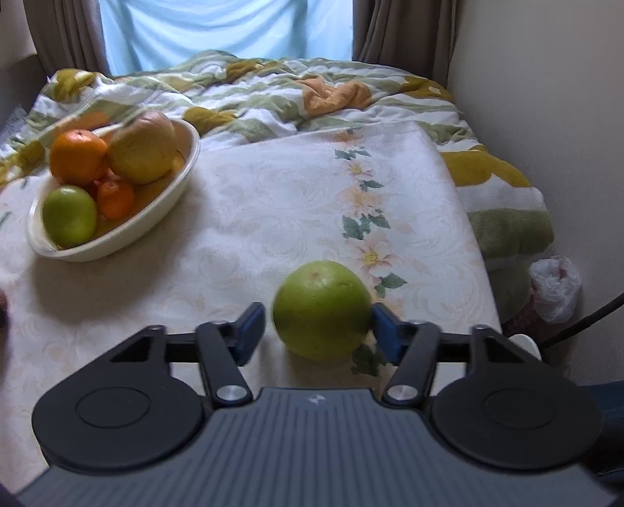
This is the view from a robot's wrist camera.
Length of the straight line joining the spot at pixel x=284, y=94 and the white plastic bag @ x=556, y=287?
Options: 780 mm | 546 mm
780 mm
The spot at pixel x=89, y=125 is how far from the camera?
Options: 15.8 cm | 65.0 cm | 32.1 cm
65.0 cm
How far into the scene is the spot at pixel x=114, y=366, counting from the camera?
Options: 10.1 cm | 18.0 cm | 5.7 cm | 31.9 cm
5.7 cm
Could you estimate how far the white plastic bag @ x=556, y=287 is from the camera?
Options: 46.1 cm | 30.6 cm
46.1 cm
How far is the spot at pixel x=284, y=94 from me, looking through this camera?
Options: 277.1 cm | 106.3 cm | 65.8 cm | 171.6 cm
65.8 cm
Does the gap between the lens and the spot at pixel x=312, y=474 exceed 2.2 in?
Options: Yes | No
No
